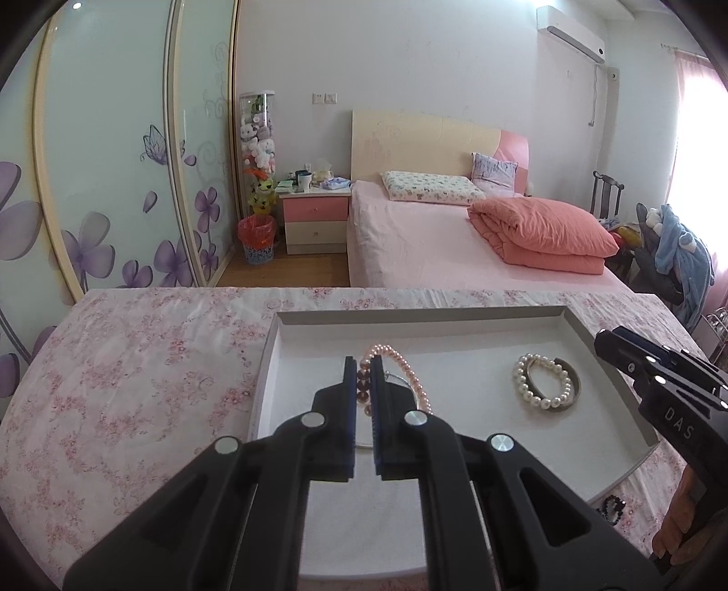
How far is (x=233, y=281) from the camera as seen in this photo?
164.7cm

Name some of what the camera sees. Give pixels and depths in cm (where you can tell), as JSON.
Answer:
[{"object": "pink pearl bracelet", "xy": [412, 375]}, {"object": "nightstand", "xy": [314, 217], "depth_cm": 179.8}, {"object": "bed", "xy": [432, 240], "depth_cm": 119.8}, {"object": "grey bangle", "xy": [571, 387]}, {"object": "white tray", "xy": [410, 315], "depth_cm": 25.7}, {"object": "black bead bracelet", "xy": [610, 507]}]

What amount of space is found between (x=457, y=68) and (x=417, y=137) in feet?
2.340

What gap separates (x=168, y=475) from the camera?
134 millimetres

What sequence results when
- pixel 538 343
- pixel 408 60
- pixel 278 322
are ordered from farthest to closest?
pixel 408 60
pixel 538 343
pixel 278 322

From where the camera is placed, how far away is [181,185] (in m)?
1.085

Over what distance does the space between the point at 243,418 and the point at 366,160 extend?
198.6cm

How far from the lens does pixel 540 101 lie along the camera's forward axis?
162.0cm

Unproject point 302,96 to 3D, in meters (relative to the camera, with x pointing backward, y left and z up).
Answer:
(-1.593, 0.432, 1.434)

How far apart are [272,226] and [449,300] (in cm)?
165.5

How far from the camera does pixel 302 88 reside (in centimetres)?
155.6

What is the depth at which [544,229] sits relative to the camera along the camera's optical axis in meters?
0.968

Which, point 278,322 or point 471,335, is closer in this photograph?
point 278,322

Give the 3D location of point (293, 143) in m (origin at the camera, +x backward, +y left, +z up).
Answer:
(-1.792, 0.510, 1.125)

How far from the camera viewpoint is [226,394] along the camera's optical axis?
20.3cm

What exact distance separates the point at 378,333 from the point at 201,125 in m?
1.676

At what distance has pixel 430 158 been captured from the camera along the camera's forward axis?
6.142 feet
